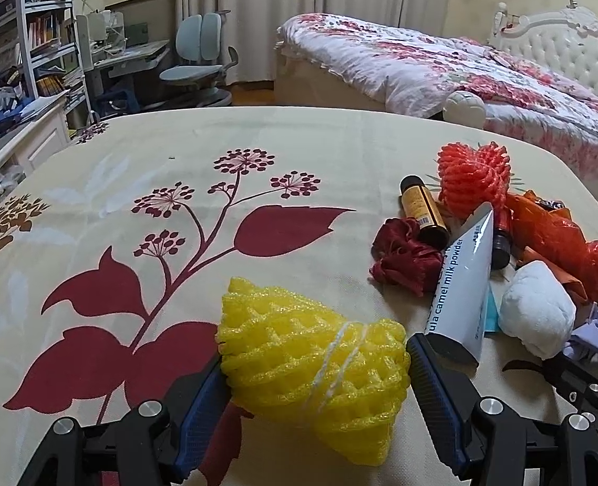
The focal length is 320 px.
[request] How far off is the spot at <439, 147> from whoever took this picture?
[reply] Roughly 33.4 centimeters.
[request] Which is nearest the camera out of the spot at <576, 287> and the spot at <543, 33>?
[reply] The spot at <576, 287> is closer to the camera.
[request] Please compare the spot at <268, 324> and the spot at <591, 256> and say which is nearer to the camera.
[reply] the spot at <268, 324>
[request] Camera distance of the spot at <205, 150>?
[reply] The spot at <205, 150> sits about 31.8 centimeters away.
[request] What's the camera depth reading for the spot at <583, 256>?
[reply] Looks like 14.5 centimeters.
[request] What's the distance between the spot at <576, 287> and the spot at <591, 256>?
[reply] Straight line: 2.3 centimeters.
